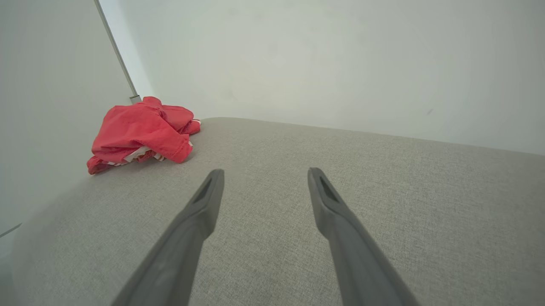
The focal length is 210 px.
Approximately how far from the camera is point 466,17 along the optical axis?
356 mm

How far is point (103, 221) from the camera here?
0.274 meters

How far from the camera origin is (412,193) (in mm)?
219

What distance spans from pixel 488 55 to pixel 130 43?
1.245 metres

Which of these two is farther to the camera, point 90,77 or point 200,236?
point 90,77

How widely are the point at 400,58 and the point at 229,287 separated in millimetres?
531

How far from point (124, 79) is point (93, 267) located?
1.060 metres

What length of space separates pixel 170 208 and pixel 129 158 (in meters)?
0.160

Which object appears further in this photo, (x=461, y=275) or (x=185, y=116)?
(x=185, y=116)

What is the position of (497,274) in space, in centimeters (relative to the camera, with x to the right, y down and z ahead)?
(15.9, 7.5, 14.0)

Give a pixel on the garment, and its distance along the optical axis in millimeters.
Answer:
(136, 128), 349 millimeters

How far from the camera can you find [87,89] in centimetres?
86.8

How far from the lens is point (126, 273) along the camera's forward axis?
0.204 meters

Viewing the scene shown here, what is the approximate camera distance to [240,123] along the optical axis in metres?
0.516

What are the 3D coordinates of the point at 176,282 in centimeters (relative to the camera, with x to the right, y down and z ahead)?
(-2.9, 3.3, 6.0)

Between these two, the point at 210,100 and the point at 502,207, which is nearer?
the point at 502,207

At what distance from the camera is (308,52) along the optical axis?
1.775 ft

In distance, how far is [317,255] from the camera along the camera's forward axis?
179 mm
